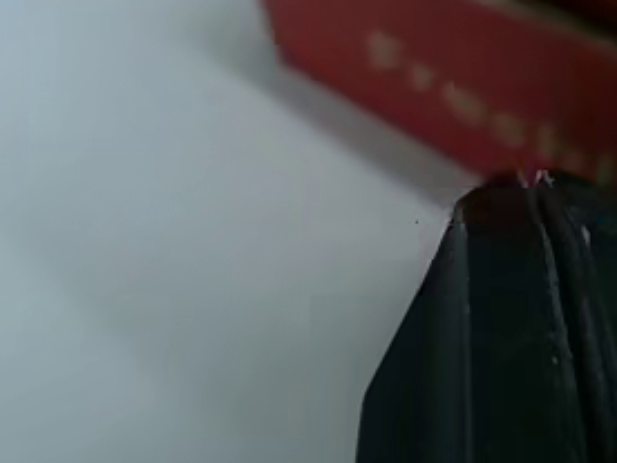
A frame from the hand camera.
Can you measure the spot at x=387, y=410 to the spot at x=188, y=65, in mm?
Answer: 83 mm
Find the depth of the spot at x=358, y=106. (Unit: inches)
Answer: 5.1 in
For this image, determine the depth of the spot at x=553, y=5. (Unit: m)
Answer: 0.089 m
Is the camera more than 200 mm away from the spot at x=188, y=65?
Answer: no
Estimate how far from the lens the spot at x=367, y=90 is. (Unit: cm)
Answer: 12.3 cm
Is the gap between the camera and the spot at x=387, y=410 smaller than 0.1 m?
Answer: yes
